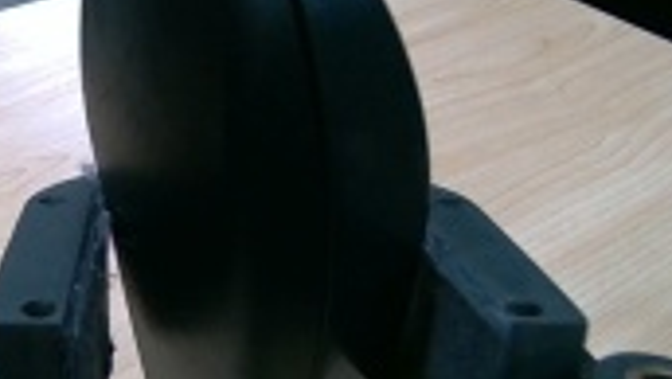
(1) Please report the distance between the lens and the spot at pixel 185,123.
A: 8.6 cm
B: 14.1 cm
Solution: A: 8.6 cm
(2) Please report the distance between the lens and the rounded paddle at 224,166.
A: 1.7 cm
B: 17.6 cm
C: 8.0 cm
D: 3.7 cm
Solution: C: 8.0 cm
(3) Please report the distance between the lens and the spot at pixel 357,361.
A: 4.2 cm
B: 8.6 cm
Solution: B: 8.6 cm
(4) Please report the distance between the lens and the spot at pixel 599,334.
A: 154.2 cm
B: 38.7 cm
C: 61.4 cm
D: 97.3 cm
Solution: B: 38.7 cm
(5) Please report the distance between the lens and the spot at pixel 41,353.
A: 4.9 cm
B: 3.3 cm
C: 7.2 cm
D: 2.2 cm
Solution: C: 7.2 cm
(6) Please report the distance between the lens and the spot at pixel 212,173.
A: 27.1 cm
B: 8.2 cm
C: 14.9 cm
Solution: B: 8.2 cm
